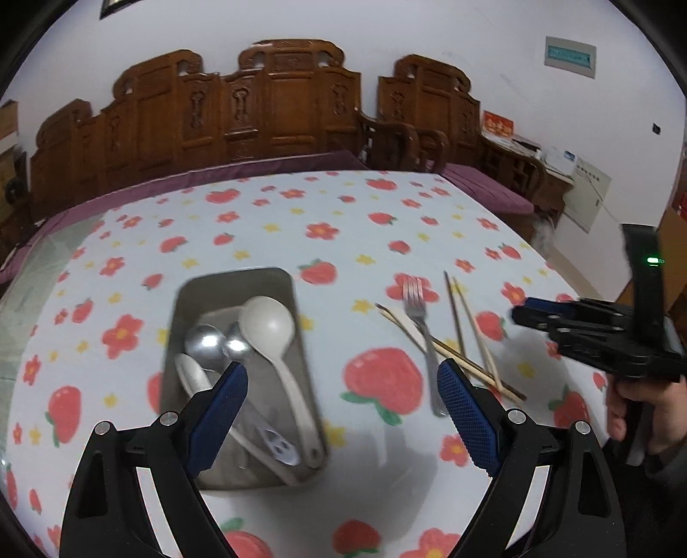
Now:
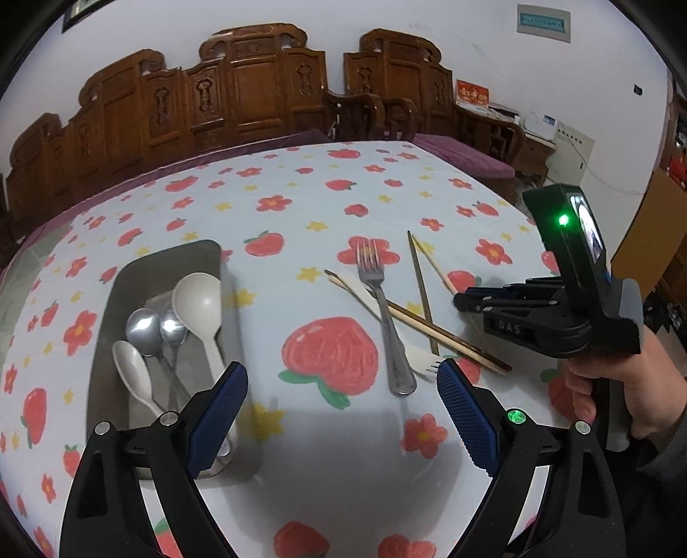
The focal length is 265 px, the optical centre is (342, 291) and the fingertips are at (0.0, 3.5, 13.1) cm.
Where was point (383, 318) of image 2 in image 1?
[428, 351]
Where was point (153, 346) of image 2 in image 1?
[217, 362]
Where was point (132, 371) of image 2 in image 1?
[195, 385]
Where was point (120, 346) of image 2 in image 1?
[183, 360]
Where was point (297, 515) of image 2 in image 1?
[355, 513]
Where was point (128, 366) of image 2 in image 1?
[191, 380]
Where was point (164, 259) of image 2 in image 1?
[229, 280]
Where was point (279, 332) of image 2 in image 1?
[338, 358]
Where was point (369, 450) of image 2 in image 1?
[414, 460]
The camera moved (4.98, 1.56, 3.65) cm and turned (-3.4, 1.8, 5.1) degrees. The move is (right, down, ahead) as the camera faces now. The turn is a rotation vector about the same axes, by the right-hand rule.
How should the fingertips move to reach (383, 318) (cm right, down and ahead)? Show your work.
Match in image 1: (428, 351)
Lens distortion: too large to triangulate
Depth by eye ~ 23.2 cm
Right of the camera = (x - centre x) * depth / focal length = (383 - 342) * 23.2 / 265 = 3.6 cm
Down from the camera = (y - centre y) * depth / focal length = (318 - 291) * 23.2 / 265 = 2.4 cm
From the fingertips = (right, down, depth) - fingertips = (3.6, 2.4, 23.2) - (0.0, 3.5, 13.1) = (3.6, -1.1, 10.1) cm
Would closing now pinch that exact spot? no
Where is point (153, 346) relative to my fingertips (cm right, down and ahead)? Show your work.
Match in image 1: (217, 362)
Lens distortion: too large to triangulate
Depth by eye ~ 19.2 cm
Right of the camera ~ -17.2 cm
Down from the camera ~ 5.0 cm
From the fingertips = (right, down, depth) - fingertips = (-17.2, 5.0, 19.2) - (0.0, 3.5, 13.1) = (-17.2, 1.5, 6.1) cm
Would closing now pinch that exact spot? no
